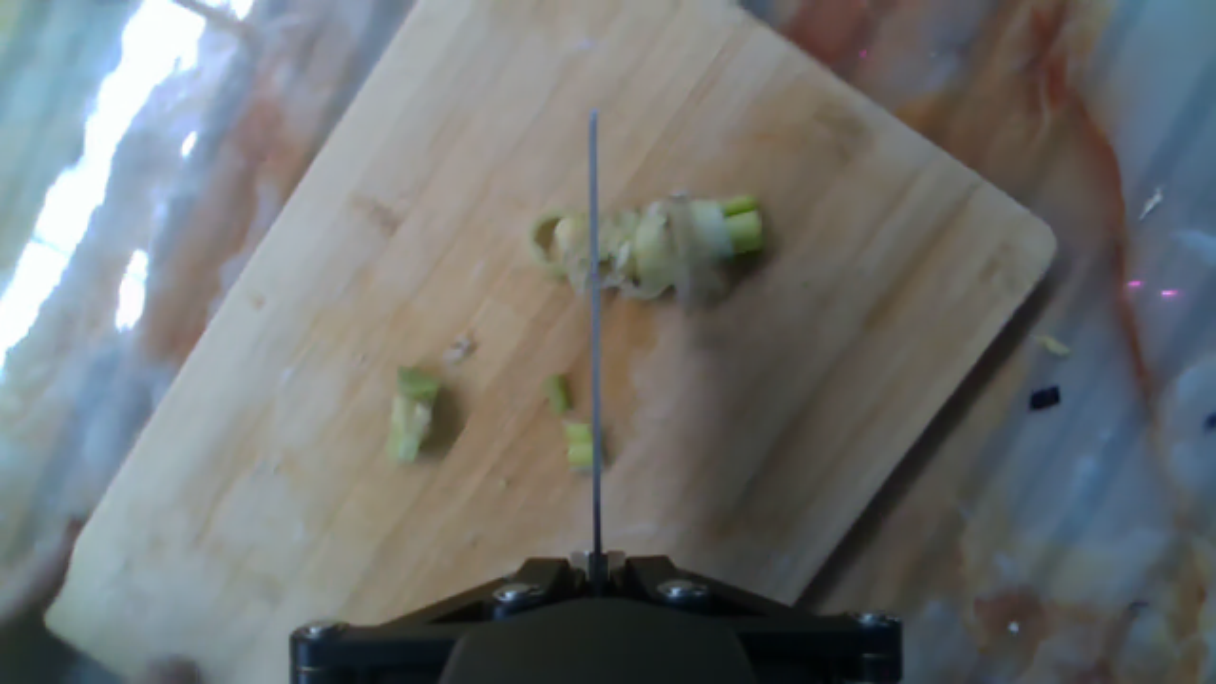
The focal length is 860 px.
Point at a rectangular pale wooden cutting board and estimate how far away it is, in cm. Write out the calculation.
Location: (263, 531)
Opposite edges: (268, 237), (803, 585)
Size in the image = sqrt((803 - 268)^2 + (585 - 237)^2) = 638 px
Real size: about 23.4 cm
Depth = focal length * real size / size in the image = 860 * 23.4 / 638 = 31.5 cm
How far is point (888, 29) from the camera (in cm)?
31.4
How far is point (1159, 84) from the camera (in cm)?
31.3
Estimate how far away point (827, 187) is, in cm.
30.4
